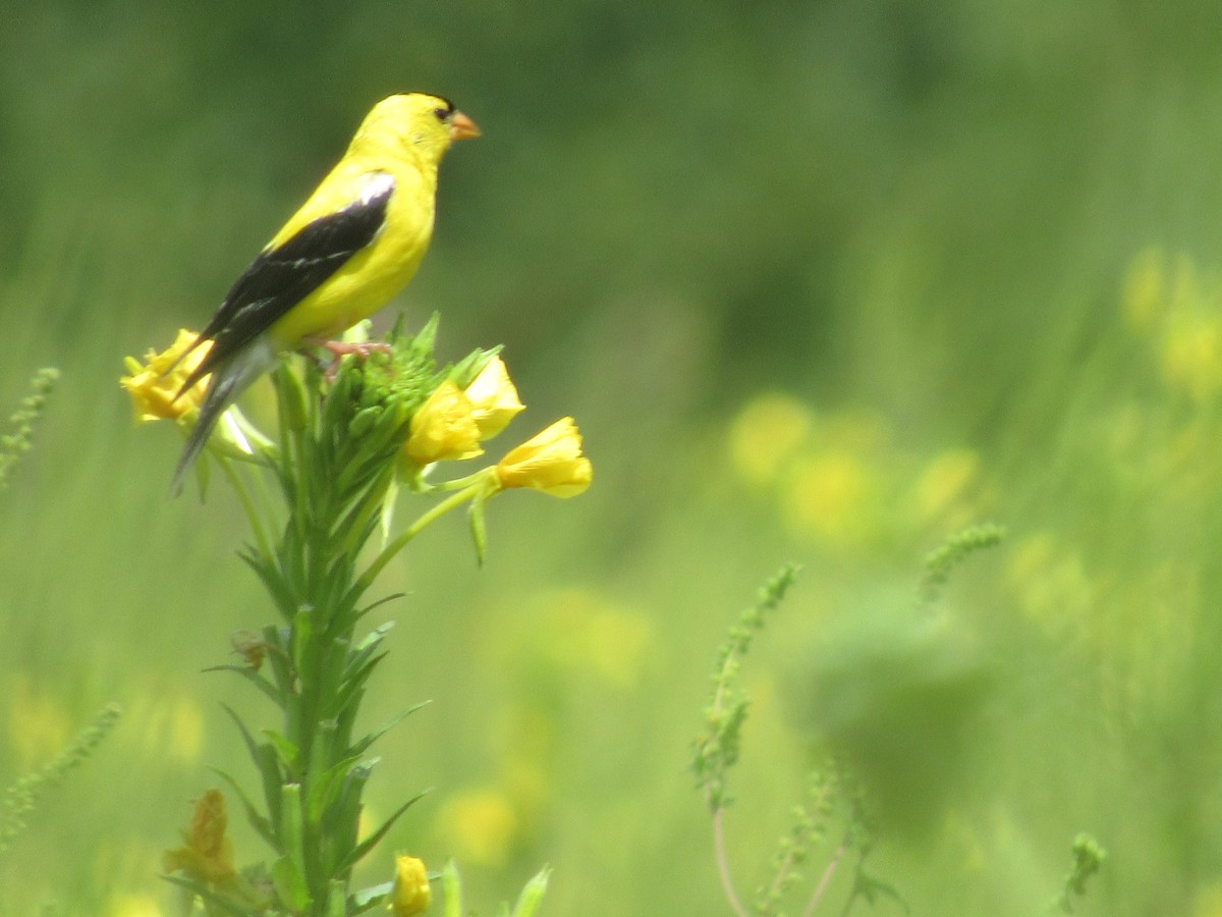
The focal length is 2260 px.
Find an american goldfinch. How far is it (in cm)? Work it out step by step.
Position in the image: (331, 255)
Endpoints: (173, 485), (452, 104)
Size in the image = √((452 - 173)² + (485 - 104)²) = 472 px
Real size ≈ 11.7 cm
Distance = focal length × real size / size in the image = 2260 × 11.7 / 472 = 56.0 cm
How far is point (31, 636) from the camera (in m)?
0.45
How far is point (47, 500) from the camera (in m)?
0.47
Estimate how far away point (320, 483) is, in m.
0.41
